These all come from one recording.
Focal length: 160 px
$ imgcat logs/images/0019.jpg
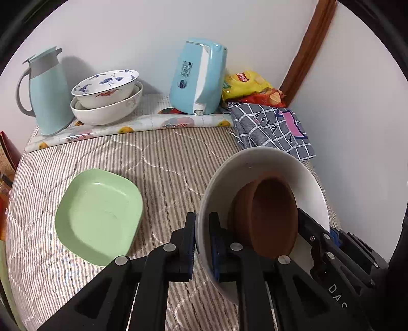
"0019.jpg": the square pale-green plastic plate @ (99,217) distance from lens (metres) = 0.207
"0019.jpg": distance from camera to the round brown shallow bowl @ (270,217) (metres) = 0.121
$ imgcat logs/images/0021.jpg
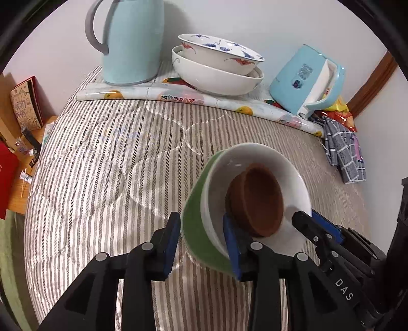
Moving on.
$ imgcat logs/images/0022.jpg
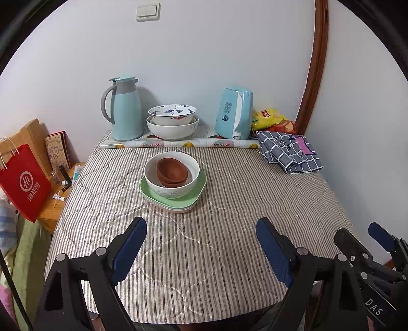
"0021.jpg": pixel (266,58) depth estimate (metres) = 0.327
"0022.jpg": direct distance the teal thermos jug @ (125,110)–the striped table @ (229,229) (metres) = 0.494
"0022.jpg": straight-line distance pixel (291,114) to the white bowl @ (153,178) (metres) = 0.780
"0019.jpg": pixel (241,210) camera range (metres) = 0.094
